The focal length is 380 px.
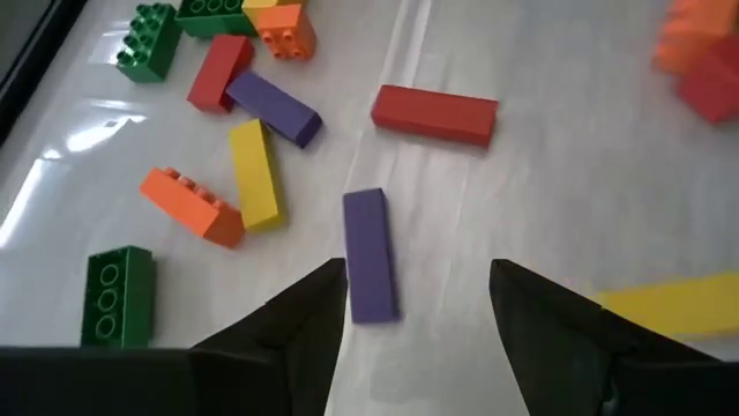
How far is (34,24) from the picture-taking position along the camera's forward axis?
35.6 centimetres

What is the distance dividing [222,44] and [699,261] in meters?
0.335

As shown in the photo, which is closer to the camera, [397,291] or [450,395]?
[450,395]

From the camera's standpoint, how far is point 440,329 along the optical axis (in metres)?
0.204

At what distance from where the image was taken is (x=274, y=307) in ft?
0.245

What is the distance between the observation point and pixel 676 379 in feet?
0.145

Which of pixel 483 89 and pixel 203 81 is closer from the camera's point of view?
pixel 483 89

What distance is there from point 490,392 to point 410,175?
0.130 meters

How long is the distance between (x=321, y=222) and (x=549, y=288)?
0.174 metres

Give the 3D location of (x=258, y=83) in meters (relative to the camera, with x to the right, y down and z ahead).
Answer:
(-0.082, -0.092, 0.268)

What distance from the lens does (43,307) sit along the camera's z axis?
266 mm

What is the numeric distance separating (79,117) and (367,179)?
10.65 inches

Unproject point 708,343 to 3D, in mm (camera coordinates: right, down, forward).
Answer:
(160, 63, 176)

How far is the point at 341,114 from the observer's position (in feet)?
0.861

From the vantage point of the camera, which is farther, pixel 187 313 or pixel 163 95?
pixel 163 95

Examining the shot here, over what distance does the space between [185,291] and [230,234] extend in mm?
52

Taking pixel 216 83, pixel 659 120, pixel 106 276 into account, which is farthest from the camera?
pixel 216 83

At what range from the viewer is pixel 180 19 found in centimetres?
29.6

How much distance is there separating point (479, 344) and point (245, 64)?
258 mm

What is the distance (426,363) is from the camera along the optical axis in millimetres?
201

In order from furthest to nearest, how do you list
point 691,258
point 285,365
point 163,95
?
point 163,95
point 691,258
point 285,365

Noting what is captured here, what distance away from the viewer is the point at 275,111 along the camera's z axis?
257mm

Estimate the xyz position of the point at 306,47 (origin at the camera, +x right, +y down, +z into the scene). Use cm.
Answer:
(-4.9, -12.0, 27.3)
